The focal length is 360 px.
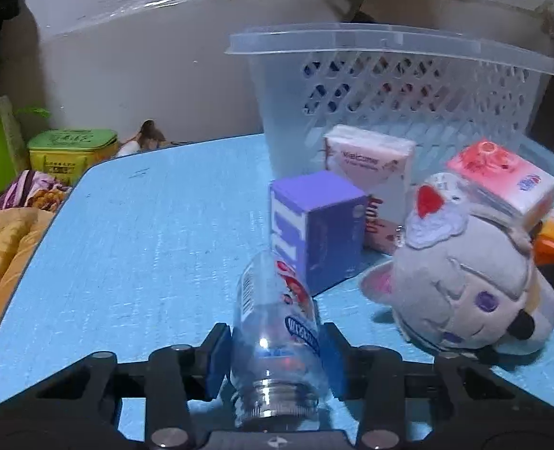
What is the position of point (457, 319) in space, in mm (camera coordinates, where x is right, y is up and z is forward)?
(72, -36, 125)

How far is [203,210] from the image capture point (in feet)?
0.917

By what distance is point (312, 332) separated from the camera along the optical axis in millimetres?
134

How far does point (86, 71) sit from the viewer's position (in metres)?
0.901

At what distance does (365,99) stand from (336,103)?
2.1 centimetres

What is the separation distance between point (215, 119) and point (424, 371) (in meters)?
1.046

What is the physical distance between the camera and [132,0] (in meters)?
0.814

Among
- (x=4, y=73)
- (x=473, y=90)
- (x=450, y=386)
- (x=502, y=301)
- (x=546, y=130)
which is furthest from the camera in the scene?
(x=546, y=130)

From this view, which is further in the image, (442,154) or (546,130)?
(546,130)

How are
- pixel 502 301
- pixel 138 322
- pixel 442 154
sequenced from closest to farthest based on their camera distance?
pixel 502 301 < pixel 138 322 < pixel 442 154

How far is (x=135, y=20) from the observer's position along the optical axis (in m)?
0.846

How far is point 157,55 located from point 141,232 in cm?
85.6

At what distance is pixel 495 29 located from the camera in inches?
35.78

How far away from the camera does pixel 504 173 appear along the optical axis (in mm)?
203

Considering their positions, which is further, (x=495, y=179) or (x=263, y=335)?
(x=495, y=179)

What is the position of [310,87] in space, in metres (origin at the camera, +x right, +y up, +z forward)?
(0.023, 0.096, 0.235)

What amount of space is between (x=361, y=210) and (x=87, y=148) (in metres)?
0.931

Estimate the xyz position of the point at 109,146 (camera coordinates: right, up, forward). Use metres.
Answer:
(-0.487, 0.237, 0.948)

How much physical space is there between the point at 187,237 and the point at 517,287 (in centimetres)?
20.8

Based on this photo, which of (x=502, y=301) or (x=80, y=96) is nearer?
(x=502, y=301)

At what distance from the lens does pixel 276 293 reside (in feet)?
0.467

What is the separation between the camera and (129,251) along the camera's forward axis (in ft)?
0.788

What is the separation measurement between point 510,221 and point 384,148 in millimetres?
80
